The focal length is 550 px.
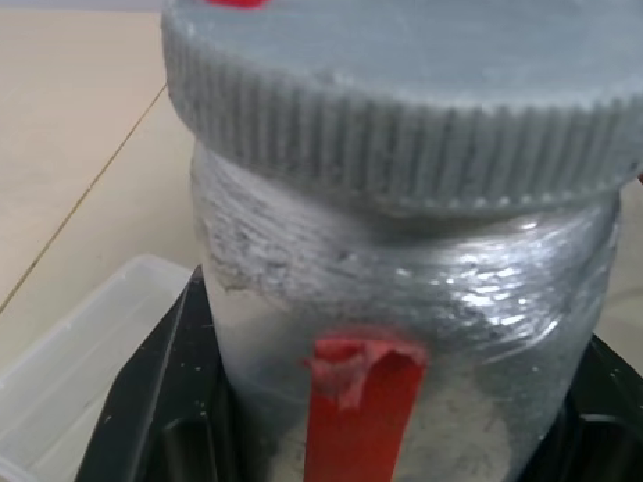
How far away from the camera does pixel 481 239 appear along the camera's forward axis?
5.2 cm

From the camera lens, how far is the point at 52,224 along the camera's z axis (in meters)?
0.341

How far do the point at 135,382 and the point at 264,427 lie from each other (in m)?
0.016

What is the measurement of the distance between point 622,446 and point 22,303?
299 millimetres

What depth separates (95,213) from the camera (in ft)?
1.150

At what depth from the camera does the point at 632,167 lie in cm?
5.2

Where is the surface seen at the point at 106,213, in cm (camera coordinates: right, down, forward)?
(-14.0, -1.8, 35.1)

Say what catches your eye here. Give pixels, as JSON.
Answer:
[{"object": "jar", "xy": [408, 314]}]

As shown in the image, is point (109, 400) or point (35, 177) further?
point (35, 177)

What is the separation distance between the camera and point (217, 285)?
5.9 cm

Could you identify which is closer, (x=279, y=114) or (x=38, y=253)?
(x=279, y=114)

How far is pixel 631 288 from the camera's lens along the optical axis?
0.306 metres

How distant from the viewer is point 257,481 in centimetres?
7.0

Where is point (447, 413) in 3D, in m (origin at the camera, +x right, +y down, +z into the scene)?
(0.013, 0.018, 0.057)

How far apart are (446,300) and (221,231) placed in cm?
2.4

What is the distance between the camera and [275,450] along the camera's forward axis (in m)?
0.064
